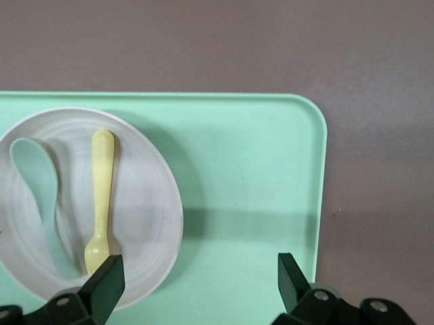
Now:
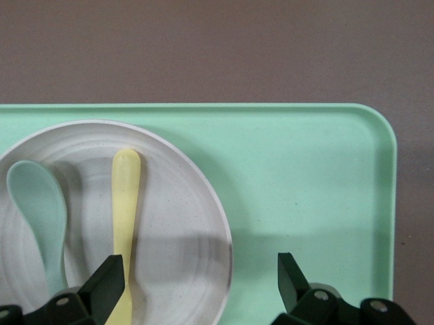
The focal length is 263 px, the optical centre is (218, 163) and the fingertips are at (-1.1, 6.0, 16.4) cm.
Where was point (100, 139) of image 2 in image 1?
[82, 121]
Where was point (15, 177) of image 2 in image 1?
[16, 151]
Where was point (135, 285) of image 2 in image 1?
[112, 238]
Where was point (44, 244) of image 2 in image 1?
[41, 204]
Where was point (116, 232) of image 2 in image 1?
[97, 197]
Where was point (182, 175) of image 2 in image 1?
[147, 153]
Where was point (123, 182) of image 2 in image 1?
[101, 157]
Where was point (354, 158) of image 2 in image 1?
[293, 141]
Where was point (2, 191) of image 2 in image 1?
[7, 161]
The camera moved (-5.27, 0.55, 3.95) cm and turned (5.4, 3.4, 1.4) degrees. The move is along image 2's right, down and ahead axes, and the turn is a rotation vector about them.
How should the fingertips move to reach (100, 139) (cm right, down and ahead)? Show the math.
In image 1: (82, 121)
Lens distortion: small
Without the rotation = (82, 121) rotated by (-5.4, -3.4, -1.4) degrees = (62, 149)
Shift in x = 62 − 100 = -38 px
Pixels from centre = 62 − 218 = -156 px
Depth = (focal length × move right − pixels from centre × move ahead) ÷ shift = (263 × (-5.27) − (-156) × 3.95) ÷ (-38) = (-1386.01 − (-616.2)) ÷ (-38) = -769.81 ÷ (-38) = 20.3 cm
Right of the camera = (x − centre x) × depth ÷ focal length = (100 − 218) × 20.3 ÷ 263 = -9.1 cm
Down from the camera = (y − centre y) × depth ÷ focal length = (139 − 163) × 20.3 ÷ 263 = -1.9 cm
Offset = (right, down, depth) − fingertips = (-9.1, -1.9, 20.3) − (-1.1, 6.0, 16.4) = (-8.0, -7.9, 3.9) cm
Between the fingers? no
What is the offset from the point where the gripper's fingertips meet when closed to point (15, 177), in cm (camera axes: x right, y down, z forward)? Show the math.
In image 1: (16, 151)
Lens distortion: small
Without the rotation = (16, 151) rotated by (-5.4, -3.4, -1.4) degrees = (-10, 181)
Shift in x = -10 − 15 = -25 px
Pixels from centre = -10 − 218 = -228 px
Depth = (focal length × move right − pixels from centre × move ahead) ÷ shift = (263 × (-5.27) − (-228) × 3.95) ÷ (-25) = (-1386.01 − (-900.6)) ÷ (-25) = -485.41 ÷ (-25) = 19.4 cm
Right of the camera ≈ -15.1 cm
Down from the camera ≈ 1.1 cm
Offset = (right, down, depth) − fingertips = (-15.1, 1.1, 19.4) − (-1.1, 6.0, 16.4) = (-14.0, -4.9, 3.0) cm
Between the fingers? no
